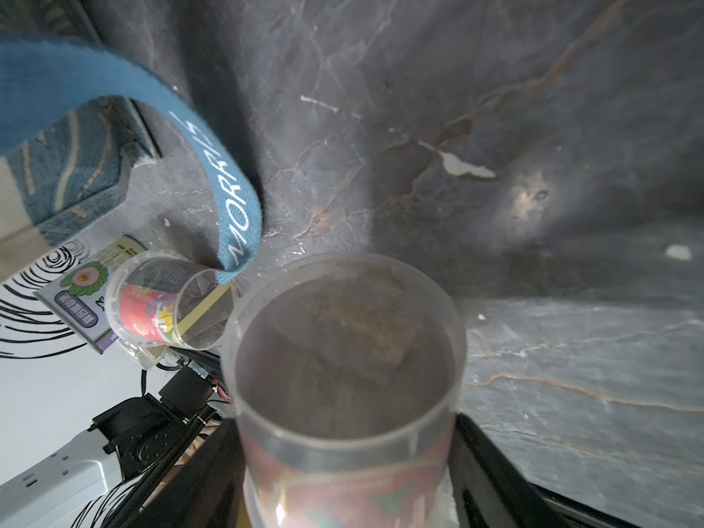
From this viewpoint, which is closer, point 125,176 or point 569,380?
point 569,380

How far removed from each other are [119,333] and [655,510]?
1.058 ft

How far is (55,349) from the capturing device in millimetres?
569

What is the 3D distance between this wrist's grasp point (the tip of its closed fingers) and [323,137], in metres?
0.09

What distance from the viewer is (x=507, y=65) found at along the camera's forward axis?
69mm

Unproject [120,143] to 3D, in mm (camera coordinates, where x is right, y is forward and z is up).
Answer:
(-121, 151, 59)

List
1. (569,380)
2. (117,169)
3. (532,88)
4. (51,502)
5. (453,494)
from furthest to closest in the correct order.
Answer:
1. (51,502)
2. (117,169)
3. (569,380)
4. (453,494)
5. (532,88)

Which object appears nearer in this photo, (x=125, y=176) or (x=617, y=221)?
(x=617, y=221)

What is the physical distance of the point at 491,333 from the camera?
4.82 inches

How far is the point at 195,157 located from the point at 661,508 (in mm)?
268

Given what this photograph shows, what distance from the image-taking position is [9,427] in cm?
52.8

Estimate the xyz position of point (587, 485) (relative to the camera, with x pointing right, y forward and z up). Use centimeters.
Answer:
(11.8, 15.1, -10.4)

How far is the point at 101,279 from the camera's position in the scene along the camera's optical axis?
0.861ft

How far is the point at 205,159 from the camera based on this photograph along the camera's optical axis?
0.13 meters

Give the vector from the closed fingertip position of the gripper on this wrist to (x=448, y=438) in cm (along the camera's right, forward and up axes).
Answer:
(2.8, -1.3, 0.5)

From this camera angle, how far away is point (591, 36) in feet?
0.20

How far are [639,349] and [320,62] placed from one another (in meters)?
0.13

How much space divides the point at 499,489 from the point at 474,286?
6.2cm

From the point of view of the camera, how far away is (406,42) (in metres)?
0.08

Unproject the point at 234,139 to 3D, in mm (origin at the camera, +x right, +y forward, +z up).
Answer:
(-53, 130, 52)

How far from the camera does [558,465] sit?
15.4 centimetres

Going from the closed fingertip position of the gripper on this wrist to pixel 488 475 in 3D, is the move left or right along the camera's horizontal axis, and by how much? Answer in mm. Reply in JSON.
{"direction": "right", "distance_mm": 34}

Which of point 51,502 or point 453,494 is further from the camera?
point 51,502

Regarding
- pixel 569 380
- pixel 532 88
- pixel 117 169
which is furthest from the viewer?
pixel 117 169

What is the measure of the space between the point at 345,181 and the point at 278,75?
0.04 meters

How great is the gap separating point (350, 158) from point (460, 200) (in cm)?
4.0

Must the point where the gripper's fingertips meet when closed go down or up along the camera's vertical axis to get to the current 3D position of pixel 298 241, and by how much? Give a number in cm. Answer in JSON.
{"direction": "up", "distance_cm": 6.1}
